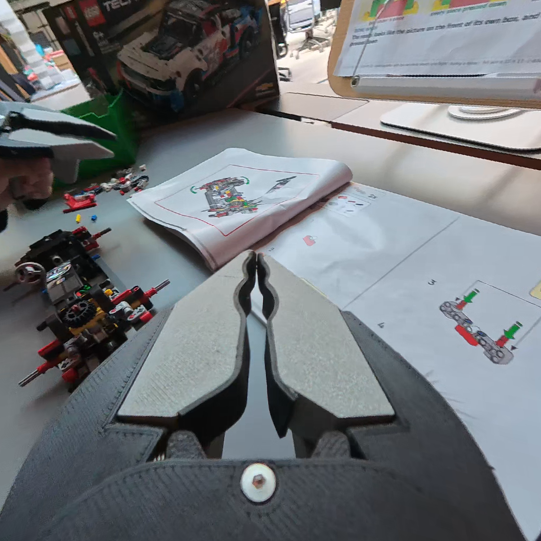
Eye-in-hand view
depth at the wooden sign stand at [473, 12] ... 288 millimeters
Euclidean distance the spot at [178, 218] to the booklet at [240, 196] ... 78 millimeters
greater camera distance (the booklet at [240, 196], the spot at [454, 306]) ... The booklet at [240, 196]
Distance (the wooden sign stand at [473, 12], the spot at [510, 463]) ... 367 millimeters
